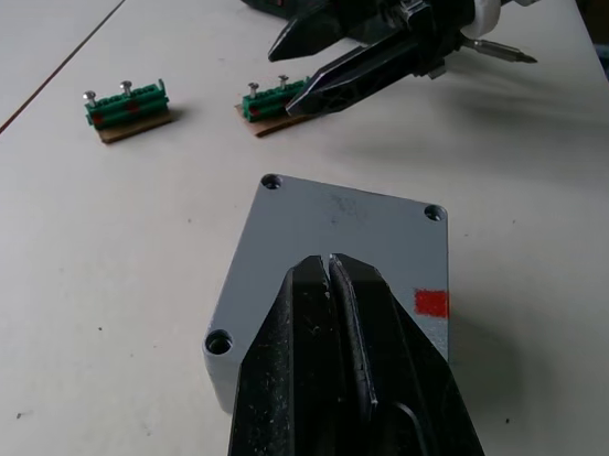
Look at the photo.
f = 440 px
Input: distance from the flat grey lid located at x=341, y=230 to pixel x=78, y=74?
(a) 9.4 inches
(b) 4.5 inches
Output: a
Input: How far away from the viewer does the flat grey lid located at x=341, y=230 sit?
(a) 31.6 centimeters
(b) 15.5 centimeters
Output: b
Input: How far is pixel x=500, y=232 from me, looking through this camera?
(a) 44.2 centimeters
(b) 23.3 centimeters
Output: b
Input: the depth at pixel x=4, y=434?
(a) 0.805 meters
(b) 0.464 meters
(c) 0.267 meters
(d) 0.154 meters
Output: d
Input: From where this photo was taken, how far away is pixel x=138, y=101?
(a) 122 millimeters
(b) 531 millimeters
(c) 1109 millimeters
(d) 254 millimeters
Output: d
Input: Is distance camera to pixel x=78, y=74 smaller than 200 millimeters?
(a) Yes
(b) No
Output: b
